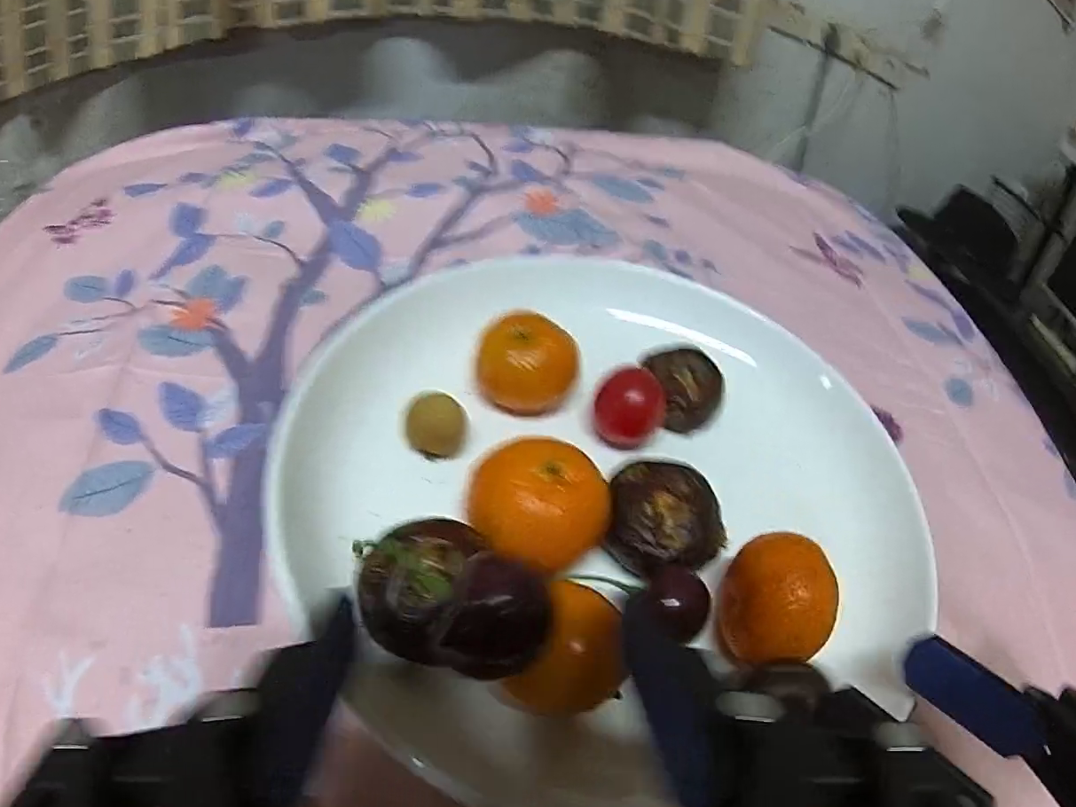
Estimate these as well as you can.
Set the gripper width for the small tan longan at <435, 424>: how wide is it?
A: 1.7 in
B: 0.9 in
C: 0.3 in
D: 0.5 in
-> B: 0.9 in
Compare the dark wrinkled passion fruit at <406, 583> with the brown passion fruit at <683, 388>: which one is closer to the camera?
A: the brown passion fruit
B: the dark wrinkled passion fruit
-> B: the dark wrinkled passion fruit
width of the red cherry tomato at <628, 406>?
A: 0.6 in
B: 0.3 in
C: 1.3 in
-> C: 1.3 in
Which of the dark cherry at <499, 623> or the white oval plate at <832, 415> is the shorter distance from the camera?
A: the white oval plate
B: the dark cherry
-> B: the dark cherry
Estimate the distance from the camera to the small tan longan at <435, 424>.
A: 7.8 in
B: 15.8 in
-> A: 7.8 in
